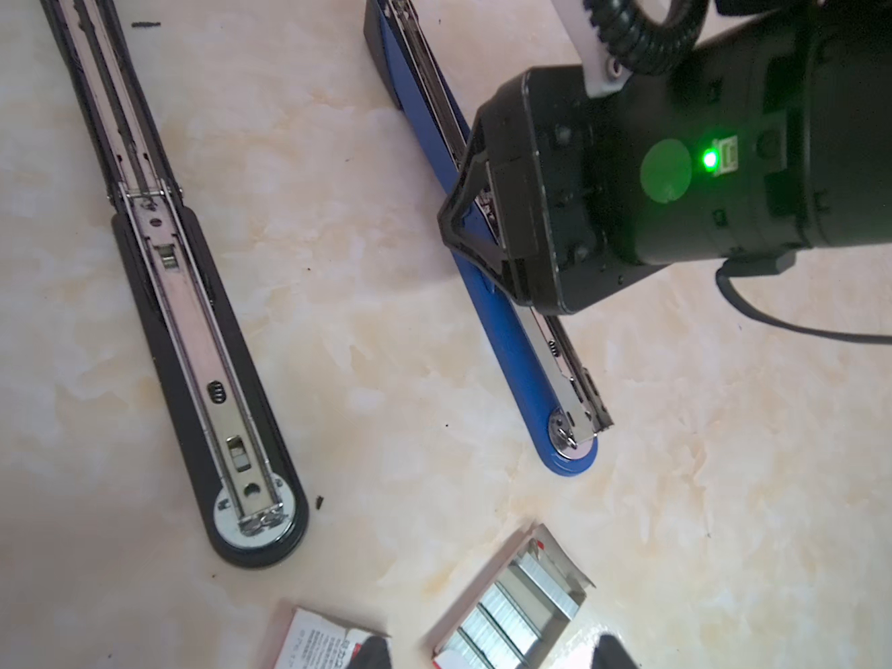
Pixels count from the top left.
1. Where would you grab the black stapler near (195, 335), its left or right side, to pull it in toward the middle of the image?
Right
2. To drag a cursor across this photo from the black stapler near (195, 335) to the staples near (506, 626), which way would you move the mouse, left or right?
Right
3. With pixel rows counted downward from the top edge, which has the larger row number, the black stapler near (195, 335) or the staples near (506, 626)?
The staples
